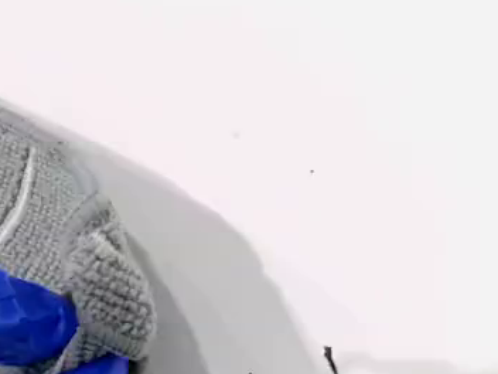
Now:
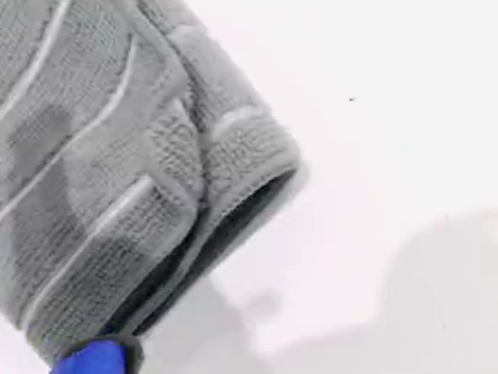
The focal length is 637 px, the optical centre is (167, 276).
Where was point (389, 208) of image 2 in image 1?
out of view
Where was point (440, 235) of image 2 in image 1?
out of view
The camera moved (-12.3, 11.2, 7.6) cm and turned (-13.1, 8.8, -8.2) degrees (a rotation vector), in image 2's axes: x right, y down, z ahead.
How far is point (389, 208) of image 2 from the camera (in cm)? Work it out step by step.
Match in image 1: out of view, so can't triangulate
Estimated depth ≈ 15.0 cm
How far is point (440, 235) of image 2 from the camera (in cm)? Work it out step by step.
Match in image 1: out of view, so can't triangulate
Estimated depth ≈ 15.0 cm
